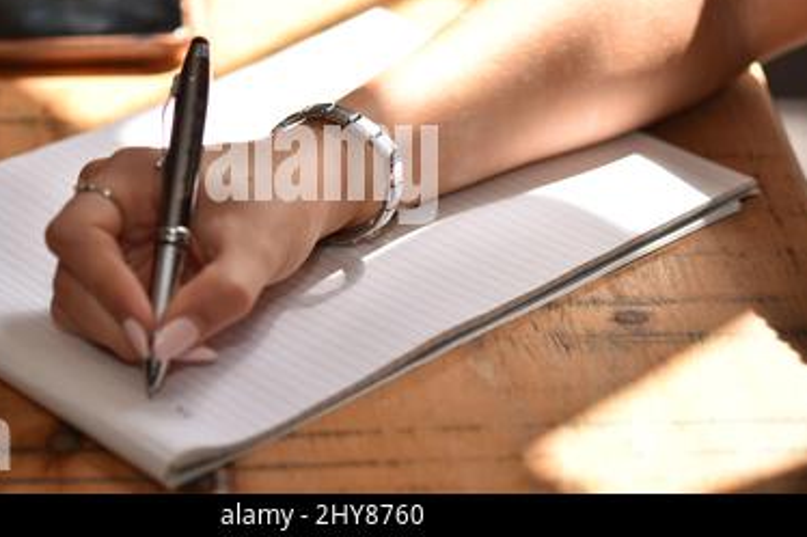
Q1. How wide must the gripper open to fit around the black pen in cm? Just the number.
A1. 1.3

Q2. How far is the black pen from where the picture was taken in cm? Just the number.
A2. 97.1

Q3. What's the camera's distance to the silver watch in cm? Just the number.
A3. 104.5

